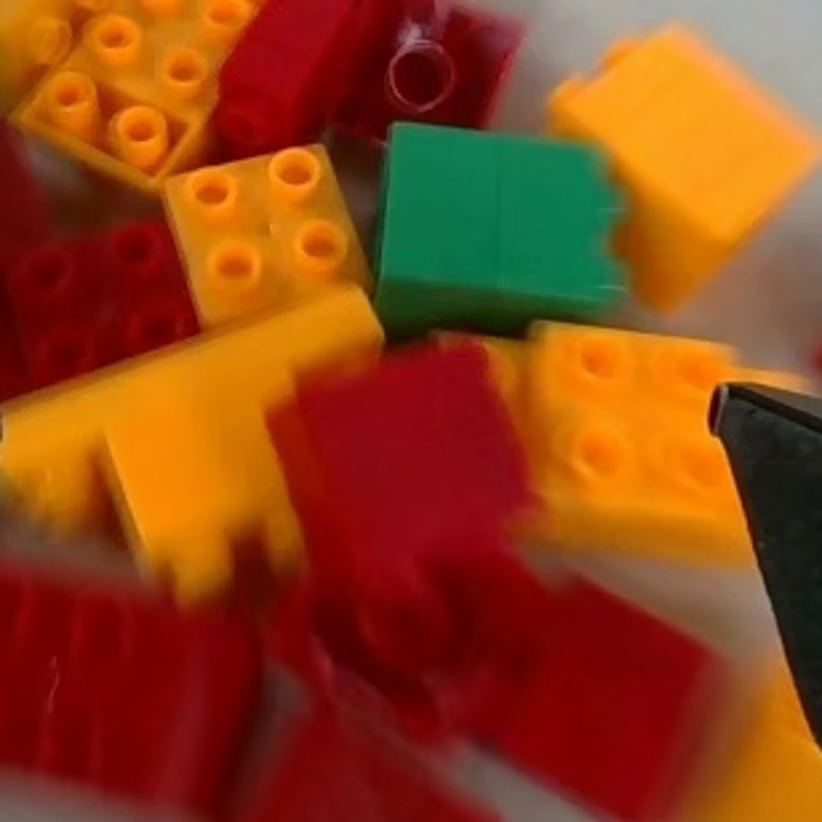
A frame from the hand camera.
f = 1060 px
> camera to the green block seen at <495, 230> distance pls
[cm]
16.4 centimeters
> How wide is the green block seen at <495, 230>, so I know how far to open the claw, in cm?
3.5 centimeters
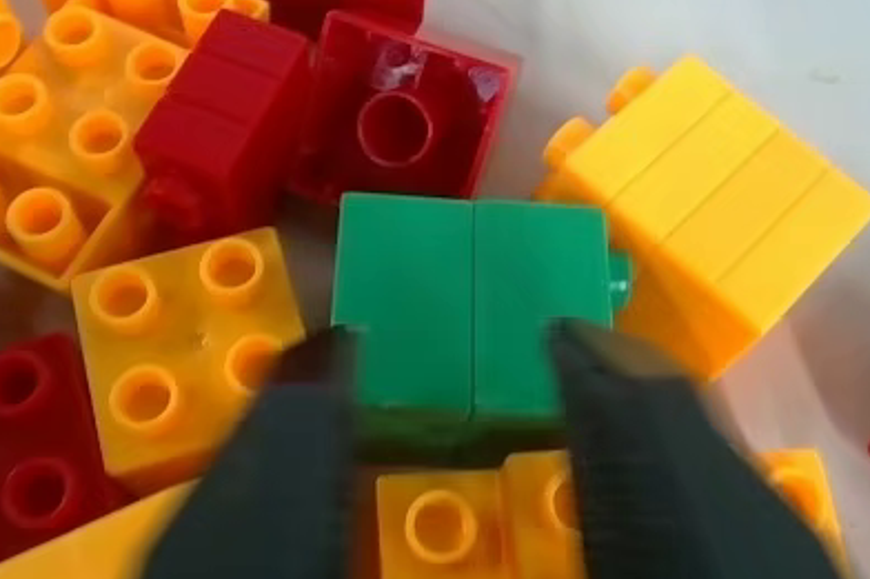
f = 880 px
> camera to the yellow brick seen at <185, 329> distance pls
[cm]
11.5 centimeters
